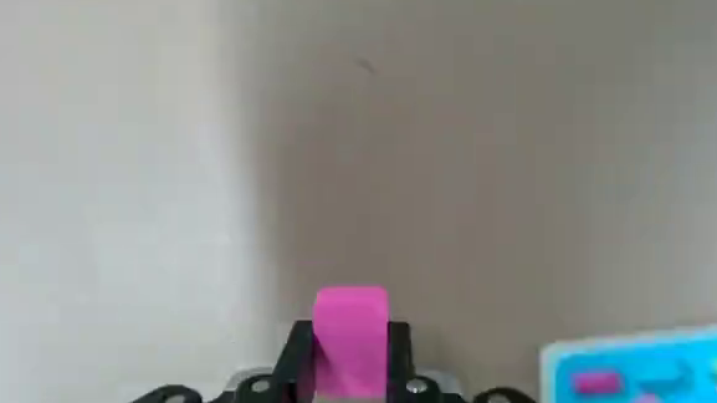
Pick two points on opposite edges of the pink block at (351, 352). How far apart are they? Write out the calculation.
Physical size ≈ 3.3 cm
Opposite edges: (351, 287), (351, 397)
Apparent size = 397 - 287 = 110 px
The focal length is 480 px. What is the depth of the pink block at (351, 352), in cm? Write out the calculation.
Distance = focal length · physical size / apparent size = 480 · 3.3 / 110 = 14.4 cm
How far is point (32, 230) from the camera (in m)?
0.232
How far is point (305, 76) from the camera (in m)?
0.217
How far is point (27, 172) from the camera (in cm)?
22.6
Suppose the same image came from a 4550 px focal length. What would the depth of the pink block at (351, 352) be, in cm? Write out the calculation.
Distance = focal length · physical size / apparent size = 4550 · 3.3 / 110 = 136.5 cm
